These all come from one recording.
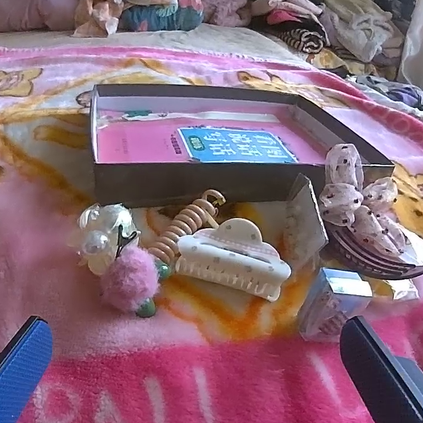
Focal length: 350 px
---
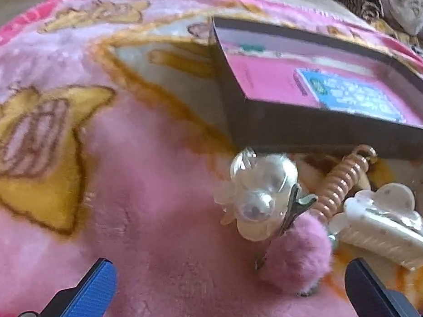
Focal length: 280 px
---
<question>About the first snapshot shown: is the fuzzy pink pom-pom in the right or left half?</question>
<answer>left</answer>
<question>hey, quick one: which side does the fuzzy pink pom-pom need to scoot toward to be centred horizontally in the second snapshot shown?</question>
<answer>left</answer>
